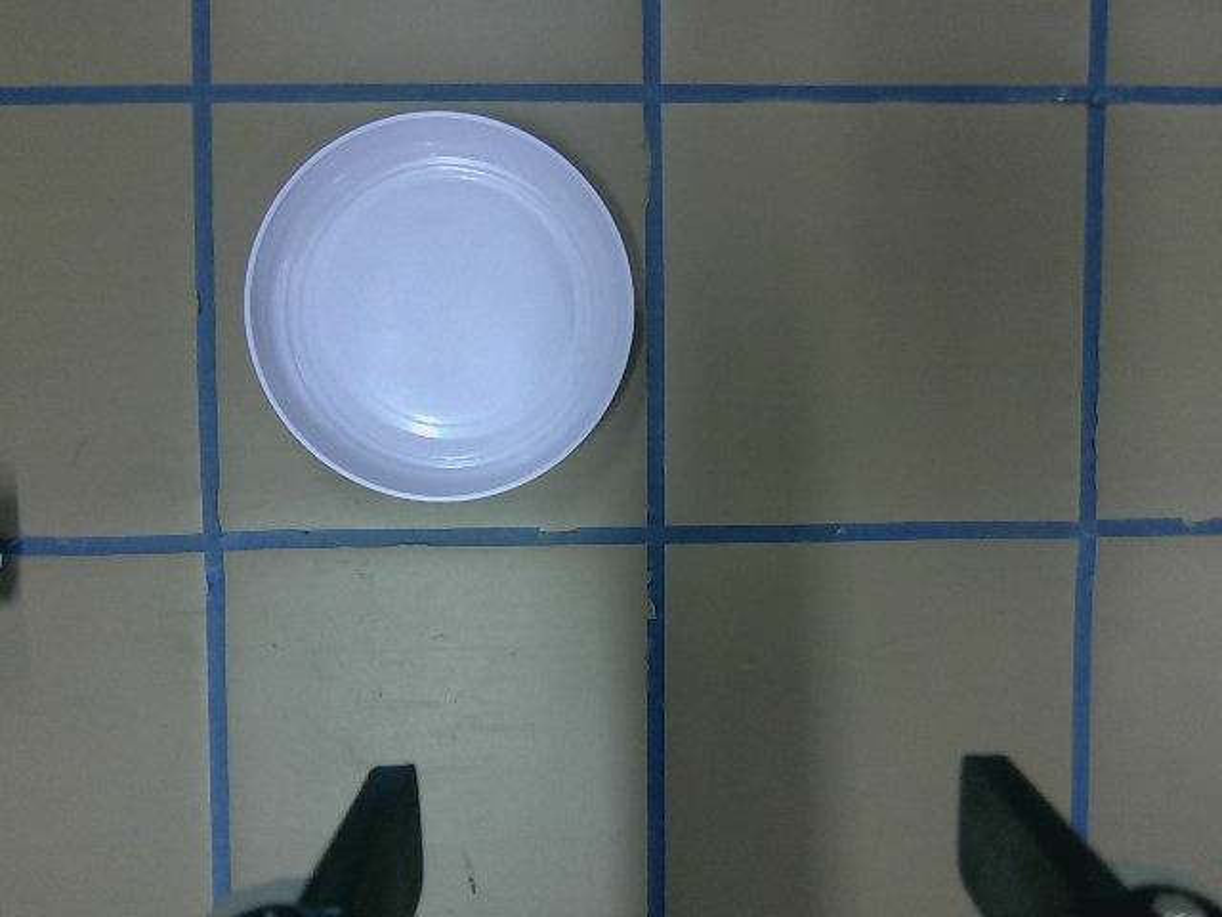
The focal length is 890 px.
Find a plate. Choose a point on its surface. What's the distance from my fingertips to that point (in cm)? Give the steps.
Where the fingertips would meet: pixel (684, 779), depth ≈ 16.0 cm
Plate: pixel (440, 277), depth ≈ 47.7 cm
Forward = object depth - fingertip depth = 47.7 - 16.0 = 31.7 cm
Right of the fingertips ≈ -10.7 cm
Down from the fingertips ≈ -15.7 cm
Distance = sqrt(forward^2 + right^2 + down^2) = sqrt(31.7^2 + (-10.7)^2 + (-15.7)^2) = 37.0 cm
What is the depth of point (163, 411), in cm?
48.3
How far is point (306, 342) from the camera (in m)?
0.47
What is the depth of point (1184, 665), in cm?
50.3
